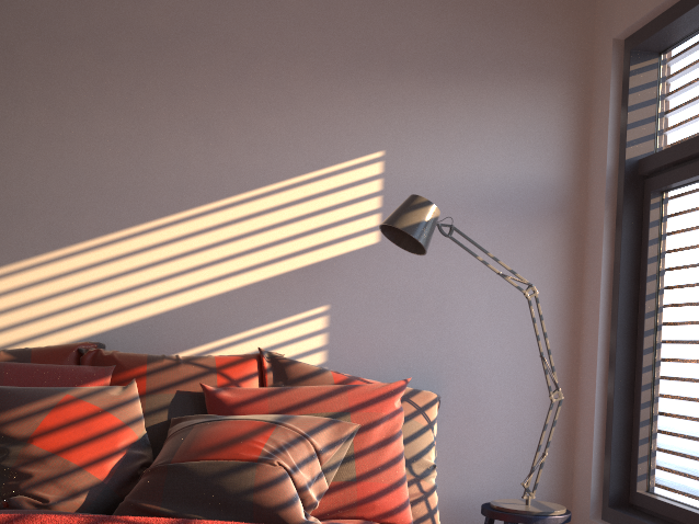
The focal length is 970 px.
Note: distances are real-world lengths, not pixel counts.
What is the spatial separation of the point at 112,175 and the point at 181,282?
19.5 inches

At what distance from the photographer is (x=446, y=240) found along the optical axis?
404 centimetres

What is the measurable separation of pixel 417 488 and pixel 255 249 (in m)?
1.17

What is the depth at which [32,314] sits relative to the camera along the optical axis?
3.76 m

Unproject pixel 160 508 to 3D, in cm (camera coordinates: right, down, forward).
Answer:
(-55, 71, 276)

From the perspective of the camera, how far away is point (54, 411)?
3.03m

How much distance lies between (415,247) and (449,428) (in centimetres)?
88

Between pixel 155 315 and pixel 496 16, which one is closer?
pixel 155 315

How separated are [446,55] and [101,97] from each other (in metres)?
1.41

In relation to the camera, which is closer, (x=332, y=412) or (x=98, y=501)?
(x=98, y=501)

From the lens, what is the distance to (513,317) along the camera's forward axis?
4.05 meters

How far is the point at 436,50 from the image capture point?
409 cm

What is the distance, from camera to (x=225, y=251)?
3.89m

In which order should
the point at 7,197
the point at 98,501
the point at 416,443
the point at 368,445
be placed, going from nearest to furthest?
1. the point at 98,501
2. the point at 368,445
3. the point at 416,443
4. the point at 7,197

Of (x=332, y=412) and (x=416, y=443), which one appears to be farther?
(x=416, y=443)

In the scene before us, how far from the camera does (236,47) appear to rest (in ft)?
13.0

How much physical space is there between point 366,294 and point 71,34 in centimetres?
154

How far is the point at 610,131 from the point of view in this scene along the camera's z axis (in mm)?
3978

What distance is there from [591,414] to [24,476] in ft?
7.30

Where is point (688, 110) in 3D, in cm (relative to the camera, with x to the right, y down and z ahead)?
(126, -56, 369)

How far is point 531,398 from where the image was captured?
404 cm

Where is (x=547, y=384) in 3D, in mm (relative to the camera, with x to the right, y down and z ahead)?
(747, 462, 3648)

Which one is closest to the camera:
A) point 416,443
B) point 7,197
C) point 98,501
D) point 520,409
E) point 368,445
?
point 98,501
